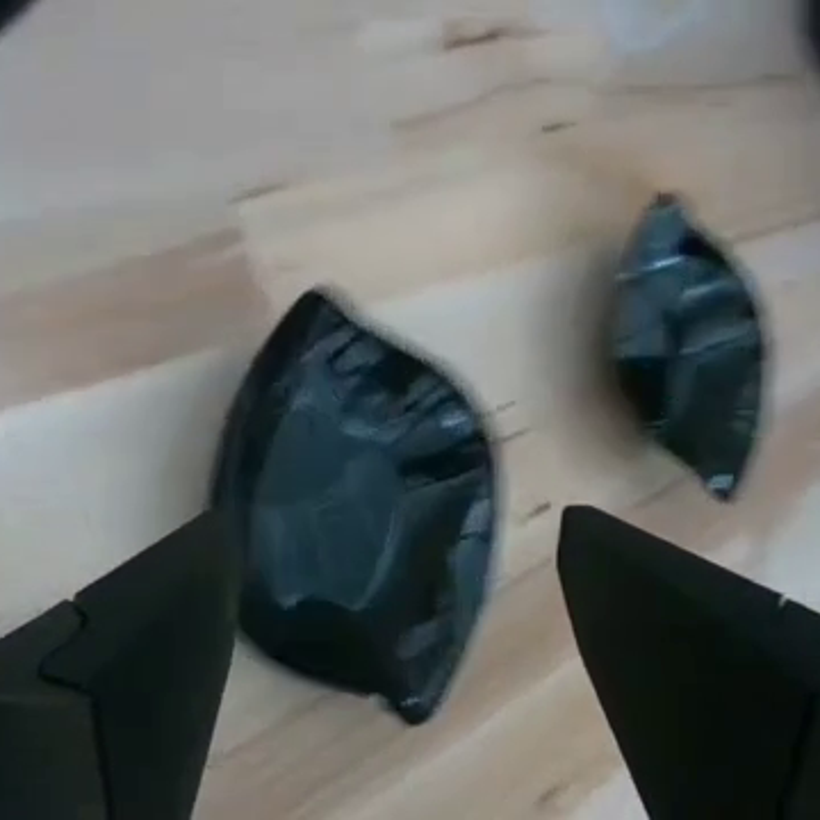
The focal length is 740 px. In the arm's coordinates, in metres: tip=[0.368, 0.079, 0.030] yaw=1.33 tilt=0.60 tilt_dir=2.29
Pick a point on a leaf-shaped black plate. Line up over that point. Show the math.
Leaf-shaped black plate: pixel (363, 513)
Going straight down, the gripper lands at: (271, 536)
Gap right in the image ≈ 0.024 m
Gap up in the image ≈ 0.006 m
Image right, in the arm's axes = (cos(yaw), sin(yaw)) = (cos(1.33), sin(1.33)) = (0.238, 0.971)
Image up, in the arm's axes = (-sin(yaw), cos(yaw)) = (-0.971, 0.238)
Move = gap right × image right + gap up × image up = 0.024 × (0.238, 0.971) + 0.006 × (-0.971, 0.238) = (0.000, 0.025) m
Target = tip + move = (0.368, 0.079) + (0.000, 0.025) = (0.368, 0.104) m
Length of the move = √(0.000² + 0.025²) = 0.025 m
Lined up already (within 0.02 m)? 0.025 ≥ 0.02, so no
